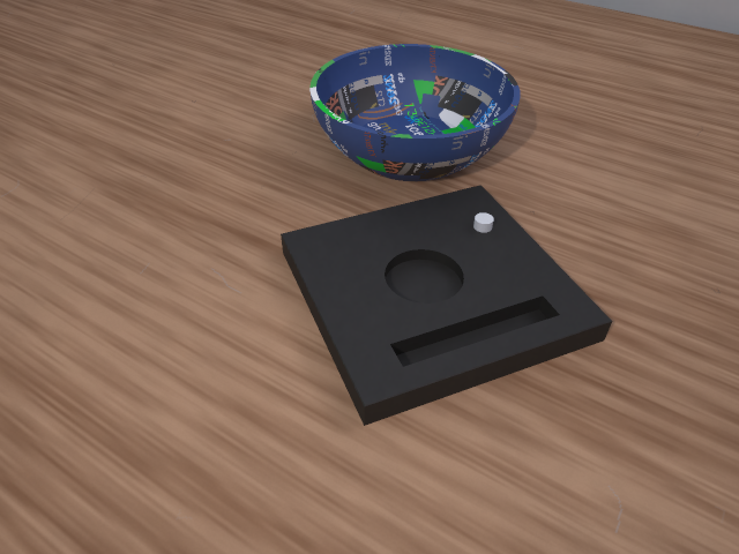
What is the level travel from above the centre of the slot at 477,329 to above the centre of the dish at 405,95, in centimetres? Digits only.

19.0

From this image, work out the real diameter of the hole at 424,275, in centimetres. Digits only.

4.1

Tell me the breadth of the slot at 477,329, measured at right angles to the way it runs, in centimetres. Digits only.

1.4

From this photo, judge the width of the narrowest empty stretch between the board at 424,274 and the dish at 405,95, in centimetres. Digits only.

1.7

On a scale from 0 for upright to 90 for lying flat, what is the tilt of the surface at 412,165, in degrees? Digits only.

27

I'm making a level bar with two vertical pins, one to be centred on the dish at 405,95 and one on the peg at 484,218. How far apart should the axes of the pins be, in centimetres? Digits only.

11.6

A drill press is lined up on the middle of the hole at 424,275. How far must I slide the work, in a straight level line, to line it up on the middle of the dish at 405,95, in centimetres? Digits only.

15.1

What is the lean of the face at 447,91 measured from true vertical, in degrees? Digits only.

33

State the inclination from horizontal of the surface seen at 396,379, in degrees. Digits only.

0

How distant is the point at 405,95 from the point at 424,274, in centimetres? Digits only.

19.6

